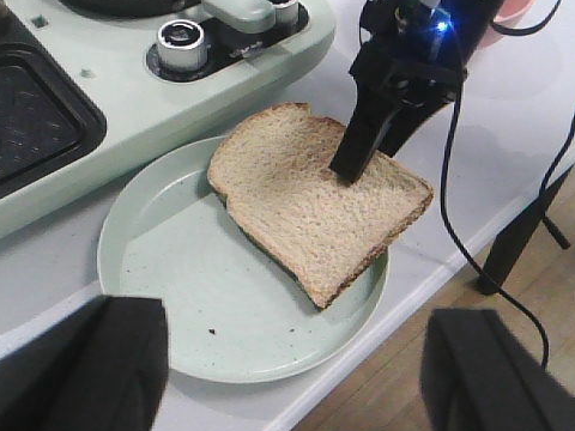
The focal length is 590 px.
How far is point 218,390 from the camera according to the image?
0.35 metres

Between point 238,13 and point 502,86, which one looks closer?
point 238,13

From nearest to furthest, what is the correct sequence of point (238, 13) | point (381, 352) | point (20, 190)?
1. point (20, 190)
2. point (238, 13)
3. point (381, 352)

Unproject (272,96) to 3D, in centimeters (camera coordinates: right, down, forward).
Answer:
(-1.2, -9.8, 48.6)

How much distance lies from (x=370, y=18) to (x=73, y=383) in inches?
11.00

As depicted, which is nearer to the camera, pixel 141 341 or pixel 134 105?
pixel 141 341

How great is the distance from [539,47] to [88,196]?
420mm

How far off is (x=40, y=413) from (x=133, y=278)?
12.17 inches

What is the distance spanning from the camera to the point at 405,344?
3.901ft

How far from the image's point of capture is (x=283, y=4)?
43.4 cm

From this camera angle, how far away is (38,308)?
375 millimetres

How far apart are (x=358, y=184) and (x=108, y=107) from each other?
173 millimetres

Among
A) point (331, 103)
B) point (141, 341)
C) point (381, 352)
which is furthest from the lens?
point (381, 352)

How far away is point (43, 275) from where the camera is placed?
38.8 cm

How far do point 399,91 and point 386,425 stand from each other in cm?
90.4

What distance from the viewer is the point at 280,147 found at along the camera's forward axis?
418 millimetres

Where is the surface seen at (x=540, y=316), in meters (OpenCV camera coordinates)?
(0.538, 0.215, 1.249)

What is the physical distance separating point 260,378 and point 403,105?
0.586 ft

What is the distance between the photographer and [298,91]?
496 mm

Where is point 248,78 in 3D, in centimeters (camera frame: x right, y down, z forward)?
(-2.8, -9.7, 41.9)

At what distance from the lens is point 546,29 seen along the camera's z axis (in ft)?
1.84

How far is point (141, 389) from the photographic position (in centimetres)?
9.8

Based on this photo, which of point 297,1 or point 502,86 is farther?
point 502,86
